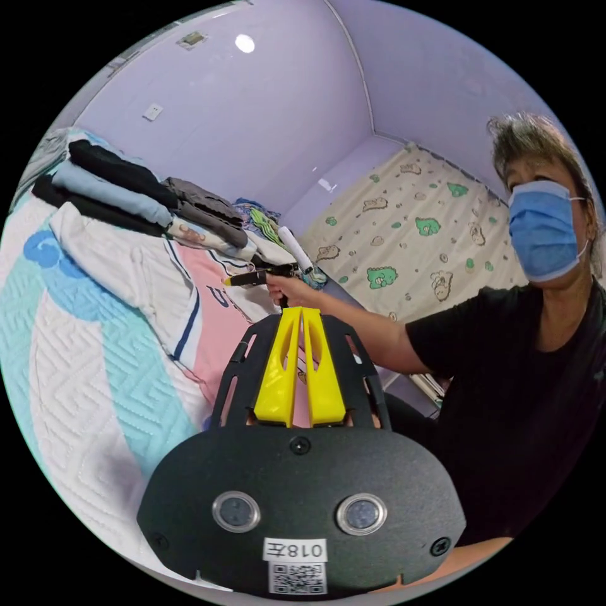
For this image, determine the depth of the spot at pixel (208, 167).
A. 0.73 m B. 1.05 m
Answer:
B. 1.05 m
Depth reading at the spot at pixel (415, 386)?
A. 0.38 m B. 1.08 m C. 0.54 m D. 0.76 m
Answer:
B. 1.08 m
From this vantage point, how far off is the spot at pixel (328, 221)?
A. 1.00 m B. 1.71 m
Answer:
B. 1.71 m
At what distance from the camera does the spot at pixel (371, 303) appear?
A. 1.46 m B. 0.74 m
Answer:
A. 1.46 m
